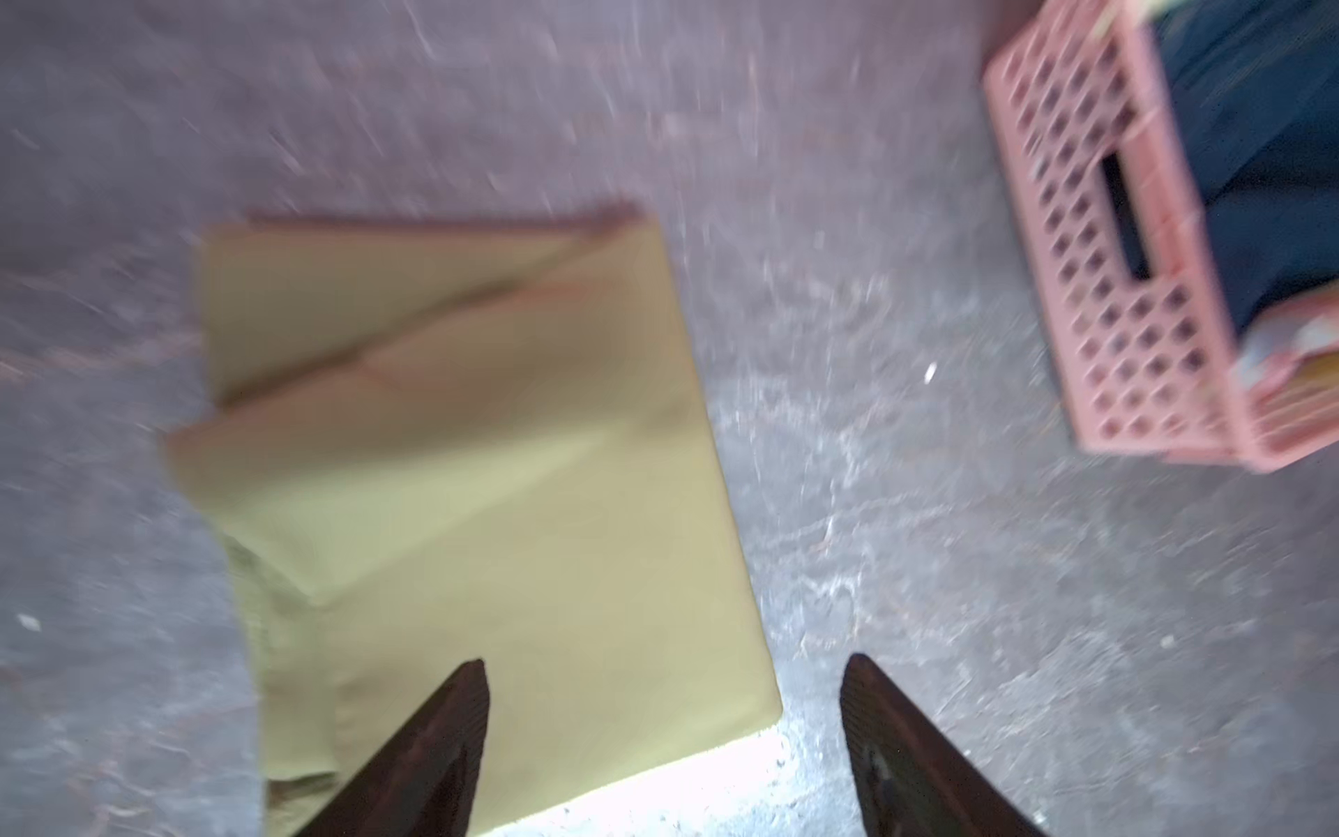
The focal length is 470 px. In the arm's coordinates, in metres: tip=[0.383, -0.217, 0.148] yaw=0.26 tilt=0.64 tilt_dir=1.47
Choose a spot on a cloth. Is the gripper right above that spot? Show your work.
Cloth: pixel (453, 472)
Spot straight below the gripper: (600, 572)
Error right in the image ≈ -0.059 m
Error up in the image ≈ 0.040 m
Image right, in the arm's axes = (cos(yaw), sin(yaw)) = (cos(0.26), sin(0.26)) = (0.966, 0.257)
Image up, in the arm's axes = (-sin(yaw), cos(yaw)) = (-0.257, 0.966)
Move = error right × image right + error up × image up = -0.059 × (0.966, 0.257) + 0.040 × (-0.257, 0.966) = (-0.067, 0.023) m
New position = tip + move = (0.383, -0.217) + (-0.067, 0.023) = (0.316, -0.194) m
Length of the move = √((-0.067)² + 0.023²) = 0.071 m
Lined up (within 0.02 m)? 0.071 ≥ 0.02, so no
